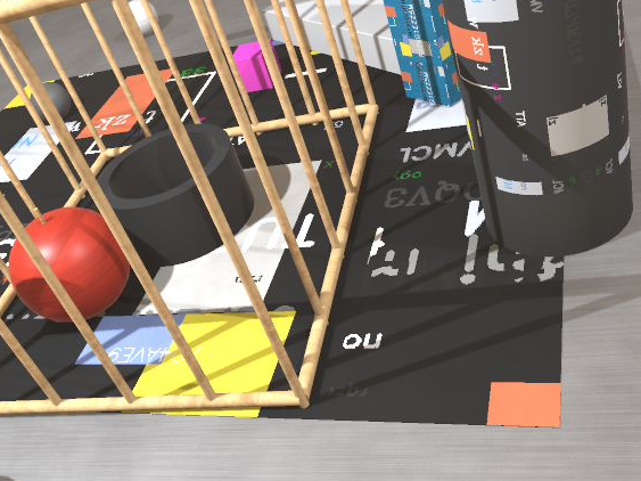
how far between the cube near (254, 66) and the point at (91, 344)
Measure in cm. Answer in JSON. -> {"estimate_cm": 34.7}
The cube near (254, 66) or the point at (91, 344): which one is nearer the camera? Answer in JSON. -> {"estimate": "point at (91, 344)"}
Compute the norm of the vector from the point at (599, 96) to the point at (573, 102). Measure in cm. Answer in JSON. -> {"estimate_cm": 1.3}
Now find how far the point at (19, 226) is from the point at (533, 104). Measure in cm. Answer in JSON. -> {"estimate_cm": 23.0}
How distant is the point at (478, 213) from the point at (525, 163)? Measure in cm. Answer in JSON. -> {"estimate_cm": 7.9}
I want to know how far the point at (573, 102) is from the camera. Measure in cm. Answer in JSON. -> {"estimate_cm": 34.3}
is the camera less than 17cm away from the point at (533, 104)
Answer in JSON. -> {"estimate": false}
Which has more distance from the camera: the point at (478, 213) or the point at (525, 163)? Answer in JSON. -> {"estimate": "point at (478, 213)"}
